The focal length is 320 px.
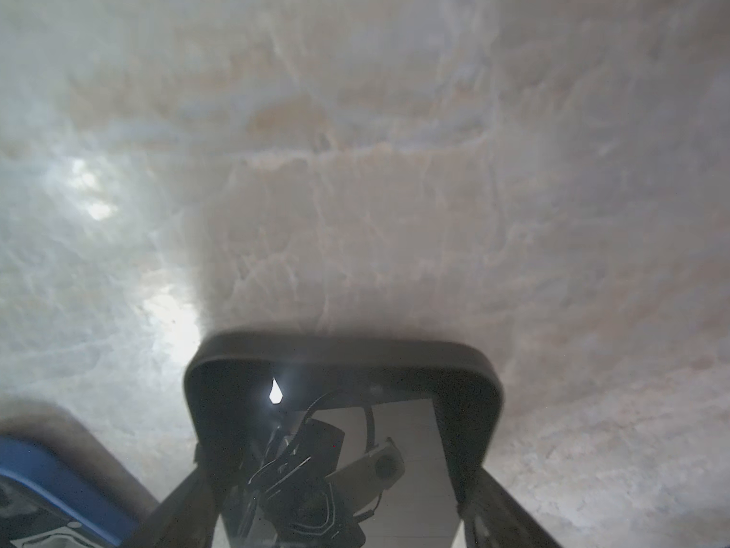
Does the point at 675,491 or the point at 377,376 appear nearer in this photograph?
the point at 377,376

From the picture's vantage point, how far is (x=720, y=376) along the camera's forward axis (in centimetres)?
9.1

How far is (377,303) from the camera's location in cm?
7.0

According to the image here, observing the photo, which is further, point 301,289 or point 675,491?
point 675,491

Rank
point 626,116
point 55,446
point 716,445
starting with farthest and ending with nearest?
point 716,445 → point 55,446 → point 626,116

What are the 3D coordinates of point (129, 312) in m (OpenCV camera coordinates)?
(-0.050, 0.008, 0.065)

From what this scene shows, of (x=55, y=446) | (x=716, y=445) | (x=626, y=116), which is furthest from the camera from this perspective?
(x=716, y=445)

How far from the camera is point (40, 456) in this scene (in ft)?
0.248

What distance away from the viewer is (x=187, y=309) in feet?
0.217

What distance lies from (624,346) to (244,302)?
91mm

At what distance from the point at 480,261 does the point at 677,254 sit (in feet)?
0.139

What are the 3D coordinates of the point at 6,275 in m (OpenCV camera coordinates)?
(-0.071, 0.000, 0.059)

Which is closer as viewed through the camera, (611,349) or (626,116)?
(626,116)

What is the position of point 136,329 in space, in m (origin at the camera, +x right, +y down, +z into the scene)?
(-0.050, 0.012, 0.067)

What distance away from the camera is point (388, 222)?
0.205ft

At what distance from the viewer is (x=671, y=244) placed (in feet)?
0.234

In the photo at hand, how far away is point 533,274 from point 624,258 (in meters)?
0.019

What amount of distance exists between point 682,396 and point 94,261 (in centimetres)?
14.9

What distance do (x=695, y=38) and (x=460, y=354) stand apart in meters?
0.063

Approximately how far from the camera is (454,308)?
0.239 feet

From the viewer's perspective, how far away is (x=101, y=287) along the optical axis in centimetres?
6.2

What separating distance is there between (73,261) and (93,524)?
0.247 feet

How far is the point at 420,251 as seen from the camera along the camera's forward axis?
6.6cm
